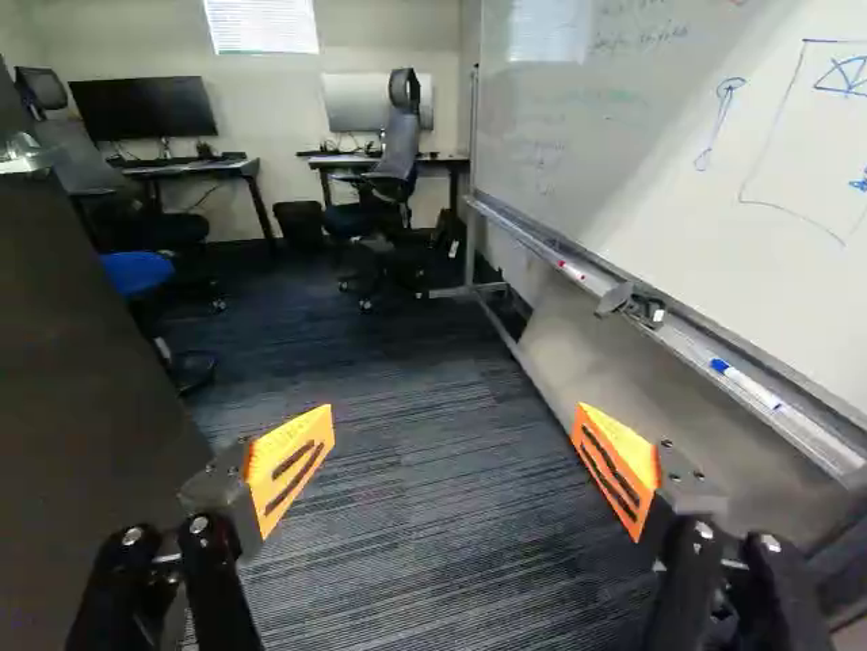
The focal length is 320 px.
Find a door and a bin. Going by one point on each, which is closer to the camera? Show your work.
Door: at (81, 366), depth ~ 65.5 cm
Bin: at (301, 220), depth ~ 278.0 cm
Comparison: 65.5 < 278.0
Closer to the camera: door
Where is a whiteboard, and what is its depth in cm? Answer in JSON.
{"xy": [649, 163], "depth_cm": 70.6}
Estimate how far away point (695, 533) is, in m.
0.101
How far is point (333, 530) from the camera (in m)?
1.001
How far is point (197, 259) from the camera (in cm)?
274.9
